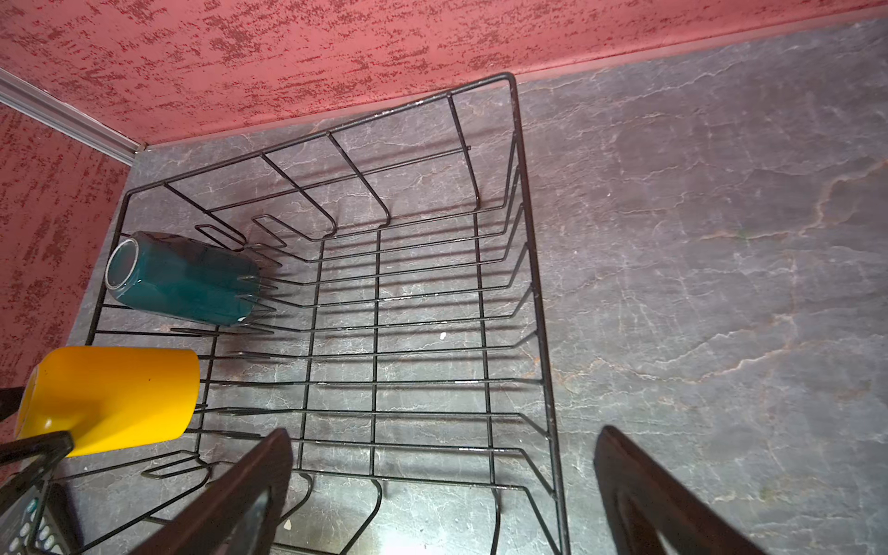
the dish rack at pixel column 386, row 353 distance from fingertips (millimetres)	227
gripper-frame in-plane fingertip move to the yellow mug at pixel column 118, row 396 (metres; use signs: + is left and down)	[0.26, 0.11]
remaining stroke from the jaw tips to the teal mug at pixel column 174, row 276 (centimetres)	20
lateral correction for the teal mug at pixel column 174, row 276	left
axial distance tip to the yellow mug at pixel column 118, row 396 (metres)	0.12
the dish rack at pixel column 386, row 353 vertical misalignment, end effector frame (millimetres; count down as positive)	122
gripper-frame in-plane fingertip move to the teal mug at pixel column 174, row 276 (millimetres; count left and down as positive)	[254, 48]
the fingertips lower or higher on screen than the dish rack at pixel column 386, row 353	lower
